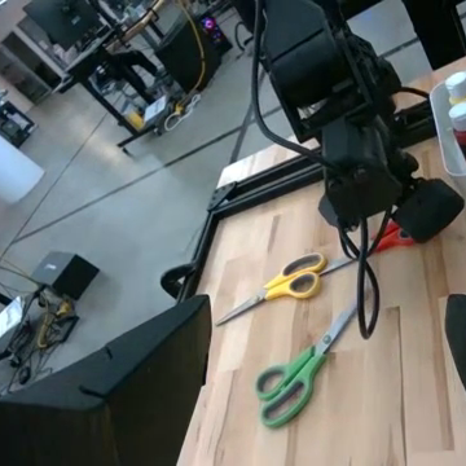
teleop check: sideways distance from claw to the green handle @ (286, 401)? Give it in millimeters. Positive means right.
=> -18
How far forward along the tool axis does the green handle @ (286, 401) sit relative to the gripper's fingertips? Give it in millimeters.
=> 287
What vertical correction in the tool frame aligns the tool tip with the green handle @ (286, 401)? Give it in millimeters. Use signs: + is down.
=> 284
